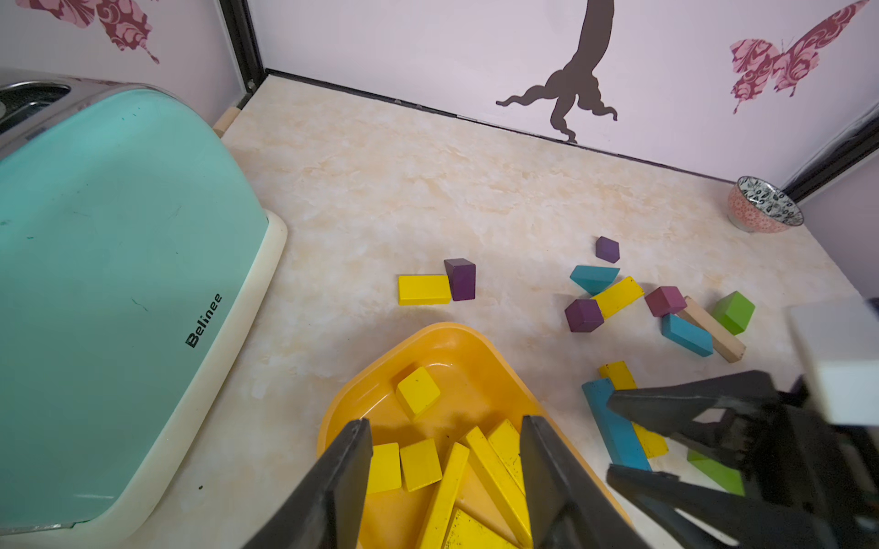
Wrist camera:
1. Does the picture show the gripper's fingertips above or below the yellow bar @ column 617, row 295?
Below
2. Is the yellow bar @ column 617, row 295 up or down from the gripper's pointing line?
Down
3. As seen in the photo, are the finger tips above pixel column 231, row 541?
Yes
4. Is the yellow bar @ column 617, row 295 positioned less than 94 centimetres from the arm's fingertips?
Yes
